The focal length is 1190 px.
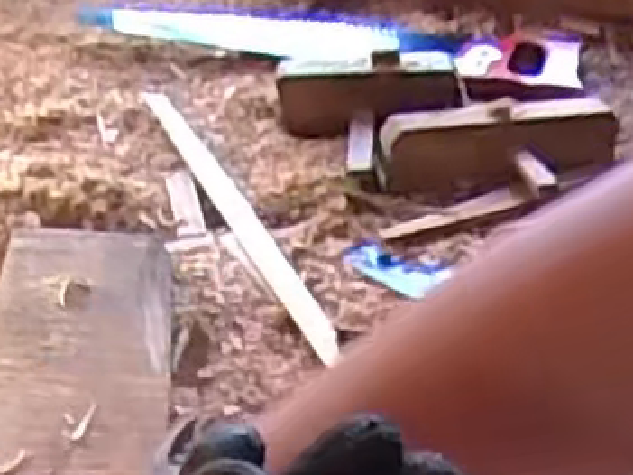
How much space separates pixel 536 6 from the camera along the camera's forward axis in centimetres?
111.5

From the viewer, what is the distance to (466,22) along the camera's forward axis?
1107mm

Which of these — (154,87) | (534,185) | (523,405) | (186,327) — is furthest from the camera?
(154,87)

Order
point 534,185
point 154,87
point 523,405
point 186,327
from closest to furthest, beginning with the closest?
point 523,405 < point 186,327 < point 534,185 < point 154,87

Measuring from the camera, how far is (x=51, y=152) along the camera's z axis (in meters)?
0.963

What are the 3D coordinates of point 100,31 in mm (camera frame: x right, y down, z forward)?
(-206, -195, 1122)

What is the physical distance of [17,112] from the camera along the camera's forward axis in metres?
1.040

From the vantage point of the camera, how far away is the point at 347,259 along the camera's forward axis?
902mm

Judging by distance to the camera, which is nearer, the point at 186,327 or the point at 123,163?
the point at 186,327

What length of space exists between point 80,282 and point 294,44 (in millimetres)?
381

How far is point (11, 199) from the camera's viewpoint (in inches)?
36.11

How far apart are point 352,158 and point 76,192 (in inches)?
8.52

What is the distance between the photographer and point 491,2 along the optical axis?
1105 millimetres

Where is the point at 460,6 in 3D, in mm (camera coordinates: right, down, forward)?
(131, -211, 1102)

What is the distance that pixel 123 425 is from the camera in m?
0.720

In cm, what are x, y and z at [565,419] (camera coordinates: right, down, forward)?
(8.5, 6.2, 41.6)

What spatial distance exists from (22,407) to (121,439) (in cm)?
6.7

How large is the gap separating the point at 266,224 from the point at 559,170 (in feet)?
0.770

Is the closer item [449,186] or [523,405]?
[523,405]

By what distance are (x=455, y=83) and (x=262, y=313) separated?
0.283m

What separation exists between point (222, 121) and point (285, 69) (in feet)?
0.272

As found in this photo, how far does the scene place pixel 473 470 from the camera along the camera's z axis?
1.390ft
